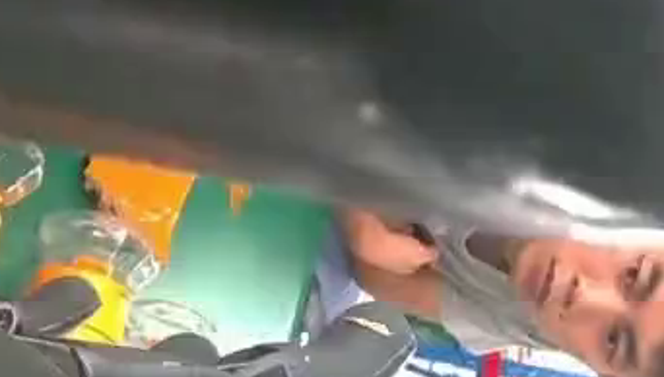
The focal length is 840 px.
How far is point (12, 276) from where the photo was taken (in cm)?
38.6

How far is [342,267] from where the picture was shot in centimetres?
100.8

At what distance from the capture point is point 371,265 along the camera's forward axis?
102.2 cm

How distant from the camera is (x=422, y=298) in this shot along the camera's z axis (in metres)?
1.01
